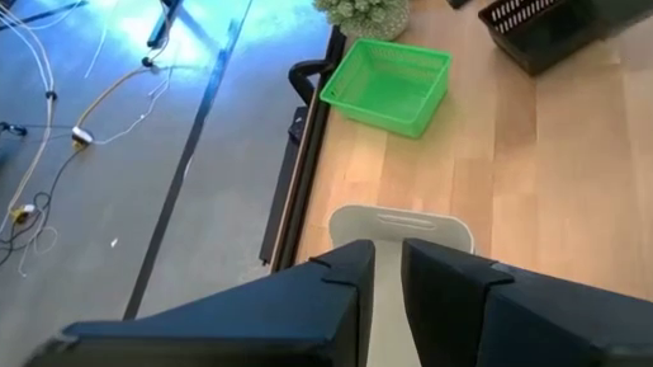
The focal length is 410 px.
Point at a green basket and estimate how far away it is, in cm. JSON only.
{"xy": [387, 84], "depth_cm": 62.5}
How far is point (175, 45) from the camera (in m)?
2.348
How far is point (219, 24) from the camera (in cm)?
227.4
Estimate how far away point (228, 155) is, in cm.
176.8
